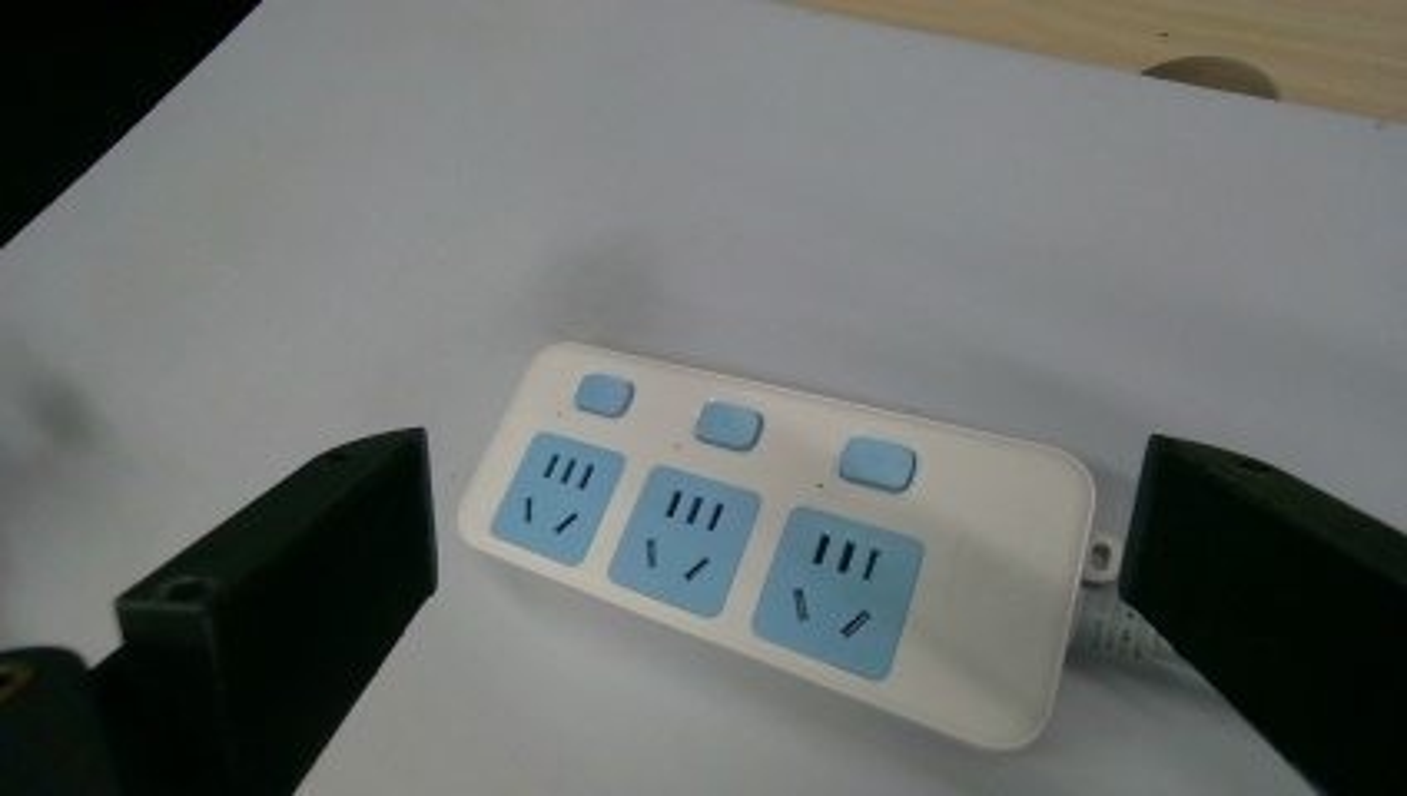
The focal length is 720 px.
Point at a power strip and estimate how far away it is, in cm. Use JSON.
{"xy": [847, 538], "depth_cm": 17.3}
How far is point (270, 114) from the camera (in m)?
0.415
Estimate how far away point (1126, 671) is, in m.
0.168
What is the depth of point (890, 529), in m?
0.171
